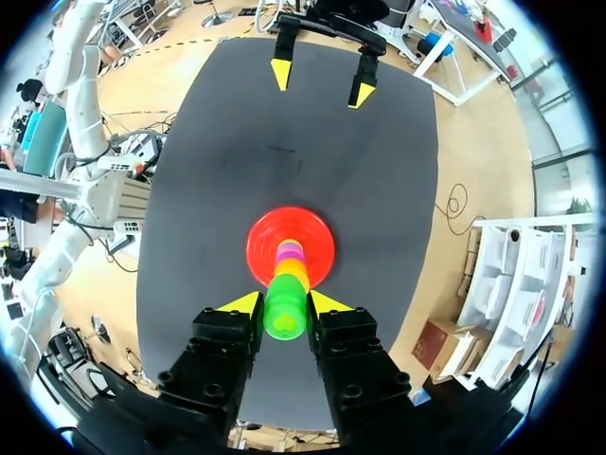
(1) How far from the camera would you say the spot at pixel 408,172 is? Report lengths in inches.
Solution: 15.8in
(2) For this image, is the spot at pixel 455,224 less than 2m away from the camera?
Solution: yes
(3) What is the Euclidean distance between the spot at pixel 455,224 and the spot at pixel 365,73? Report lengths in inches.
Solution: 62.5in
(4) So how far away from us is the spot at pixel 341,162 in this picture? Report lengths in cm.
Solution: 40.2cm
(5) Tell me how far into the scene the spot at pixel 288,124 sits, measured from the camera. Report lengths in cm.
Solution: 40.1cm
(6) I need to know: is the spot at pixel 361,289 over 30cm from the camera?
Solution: yes
